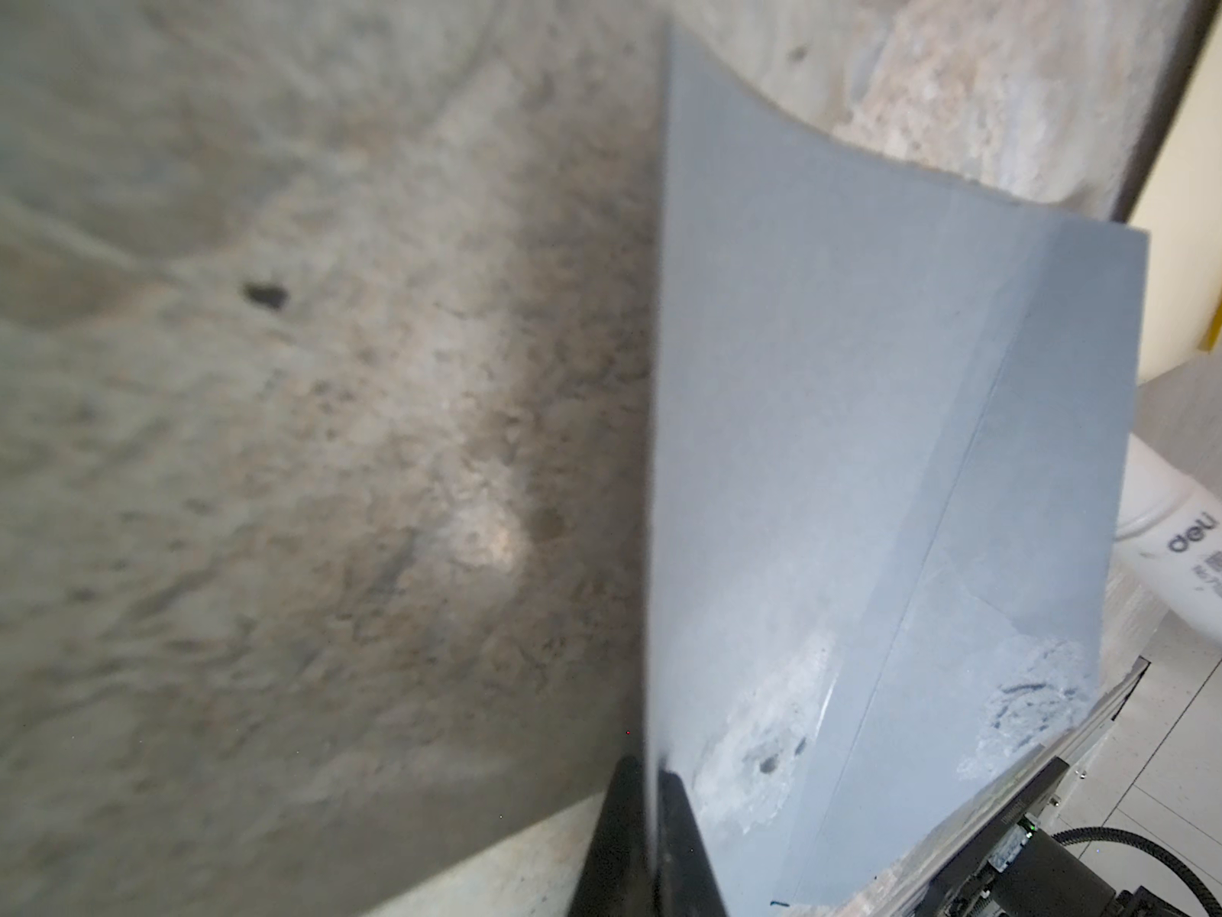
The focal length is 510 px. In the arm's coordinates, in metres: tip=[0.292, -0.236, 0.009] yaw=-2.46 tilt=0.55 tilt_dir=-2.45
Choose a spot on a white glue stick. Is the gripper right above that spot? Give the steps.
White glue stick: pixel (1189, 549)
Where the gripper would land: (617, 769)
Gap right in the picture ≈ 0.177 m
Gap up in the picture ≈ 0.006 m
Picture right, in the arm's axes = (cos(yaw), sin(yaw)) = (cos(-2.46), sin(-2.46)) = (-0.777, -0.630)
Picture up, in the arm's axes = (-sin(yaw), cos(yaw)) = (0.630, -0.777)
Move = gap right · picture right + gap up · picture up = 0.177 · (-0.777, -0.630) + 0.006 · (0.630, -0.777) = (-0.134, -0.116) m
Goal = tip + move = (0.292, -0.236) + (-0.134, -0.116) = (0.158, -0.352) m
Length of the move = √((-0.134)² + (-0.116)²) = 0.177 m
Lined up (within 0.02 m)? 0.177 ≥ 0.02, so no
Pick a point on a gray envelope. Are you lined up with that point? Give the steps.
Gray envelope: pixel (822, 743)
Where the gripper would land: (617, 769)
Gap right in the picture ≈ 0.063 m
Gap up in the picture ≈ -0.032 m, ignoring height (the point only appears above the landing spot because of the viewpoint)
Picture right, in the arm's axes = (cos(yaw), sin(yaw)) = (cos(-2.46), sin(-2.46)) = (-0.777, -0.630)
Picture up, in the arm's axes = (-sin(yaw), cos(yaw)) = (0.630, -0.777)
Move = gap right · picture right + gap up · picture up = 0.063 · (-0.777, -0.630) + (-0.032) · (0.630, -0.777) = (-0.069, -0.015) m
Goal = tip + move = (0.292, -0.236) + (-0.069, -0.015) = (0.223, -0.251) m
Length of the move = √((-0.069)² + (-0.015)²) = 0.071 m
Lined up (within 0.02 m)? 0.071 ≥ 0.02, so no
